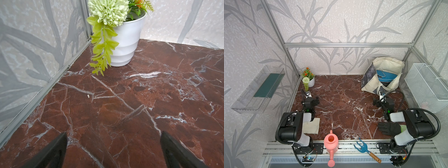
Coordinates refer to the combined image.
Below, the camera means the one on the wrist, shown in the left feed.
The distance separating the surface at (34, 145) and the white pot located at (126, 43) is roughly 9.8 in.
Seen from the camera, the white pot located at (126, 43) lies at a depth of 8.3 in.
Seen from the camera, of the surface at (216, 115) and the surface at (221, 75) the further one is the surface at (221, 75).
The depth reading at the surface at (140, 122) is 6.9 in.
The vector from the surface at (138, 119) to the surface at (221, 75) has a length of 10.1 in.
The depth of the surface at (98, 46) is 6.0 in.
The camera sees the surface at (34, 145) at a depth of 6.3 in.
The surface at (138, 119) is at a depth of 7.1 in.
